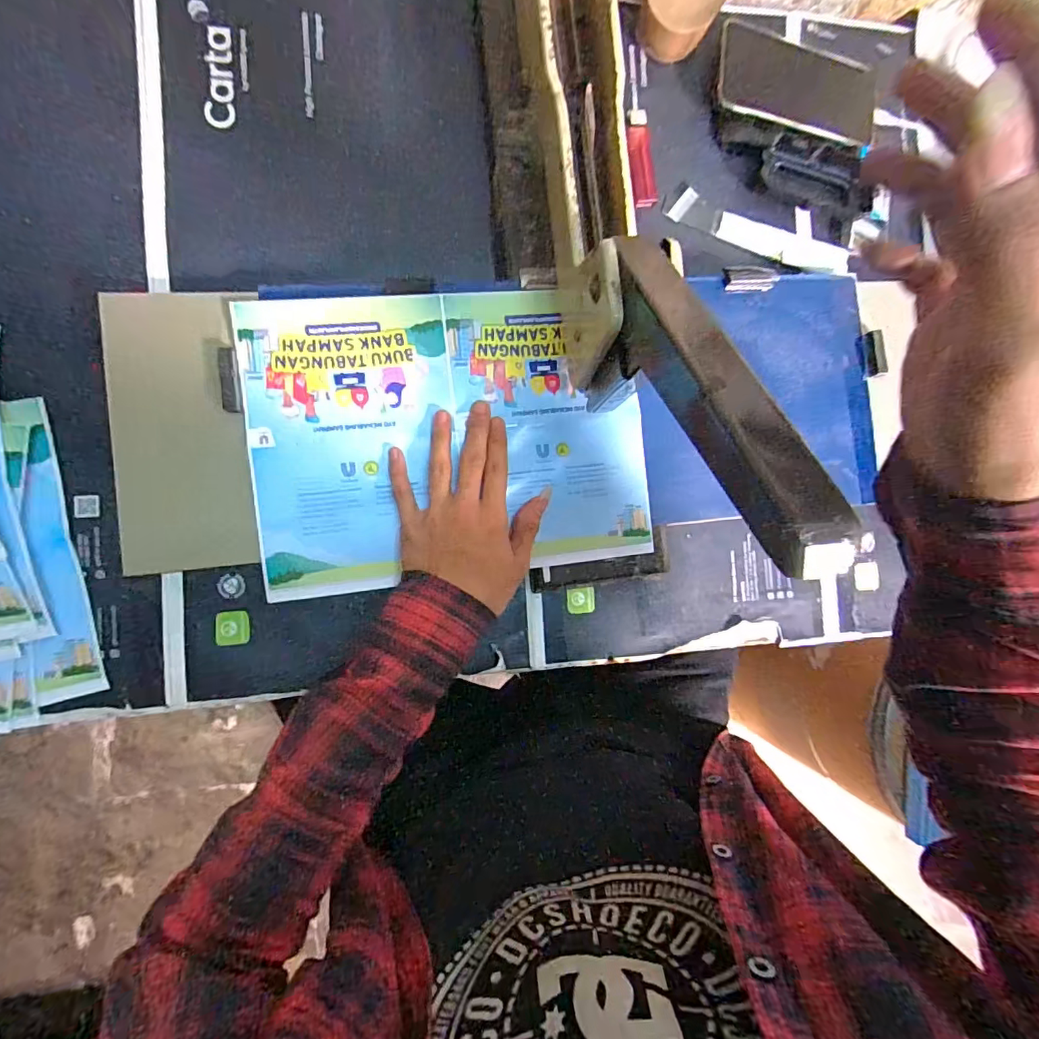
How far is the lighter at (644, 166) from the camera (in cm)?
45.7
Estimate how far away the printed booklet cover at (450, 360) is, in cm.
40.2
